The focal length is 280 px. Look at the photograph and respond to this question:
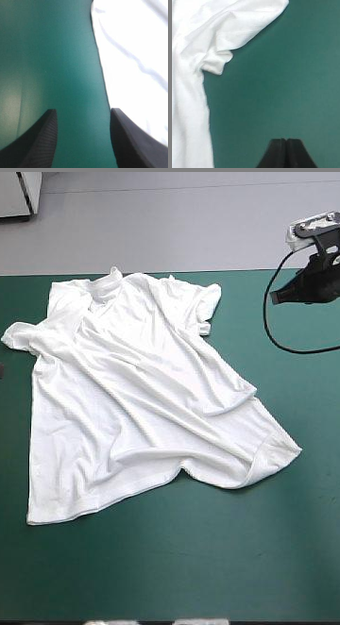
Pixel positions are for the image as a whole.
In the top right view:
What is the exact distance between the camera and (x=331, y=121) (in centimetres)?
33.2

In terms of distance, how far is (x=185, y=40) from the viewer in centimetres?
40.1

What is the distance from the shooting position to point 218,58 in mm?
382

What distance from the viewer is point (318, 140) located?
0.325 meters

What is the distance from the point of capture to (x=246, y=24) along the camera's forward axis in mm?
389

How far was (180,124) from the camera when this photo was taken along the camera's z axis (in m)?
0.354

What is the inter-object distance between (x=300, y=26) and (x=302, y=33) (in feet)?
0.037

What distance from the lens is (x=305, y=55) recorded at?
0.371m

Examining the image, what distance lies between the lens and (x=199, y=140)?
1.127 ft

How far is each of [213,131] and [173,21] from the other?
17.6 centimetres

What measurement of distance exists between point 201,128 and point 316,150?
14.3cm

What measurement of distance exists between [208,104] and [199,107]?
0.037 feet

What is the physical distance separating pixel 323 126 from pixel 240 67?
135mm

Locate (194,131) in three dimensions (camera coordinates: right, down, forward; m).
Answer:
(-0.074, 0.058, 0.349)

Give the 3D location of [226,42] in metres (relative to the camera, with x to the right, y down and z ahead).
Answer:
(-0.040, -0.057, 0.386)

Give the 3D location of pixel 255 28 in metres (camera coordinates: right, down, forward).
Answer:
(-0.001, -0.078, 0.390)

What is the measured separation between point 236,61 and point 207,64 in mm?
39

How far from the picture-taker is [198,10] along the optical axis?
0.418m
